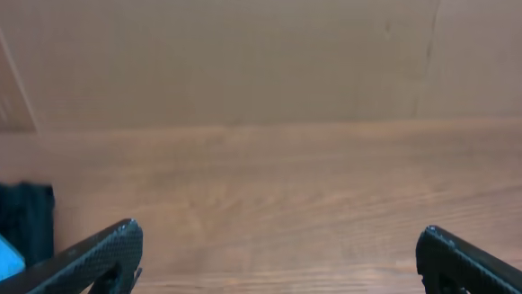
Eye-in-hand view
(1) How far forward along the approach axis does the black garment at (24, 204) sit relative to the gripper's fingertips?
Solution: 169 mm.
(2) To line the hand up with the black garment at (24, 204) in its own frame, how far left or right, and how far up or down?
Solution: Move 272 mm left and 131 mm down.
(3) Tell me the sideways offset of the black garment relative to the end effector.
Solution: For the black garment: 272 mm left.
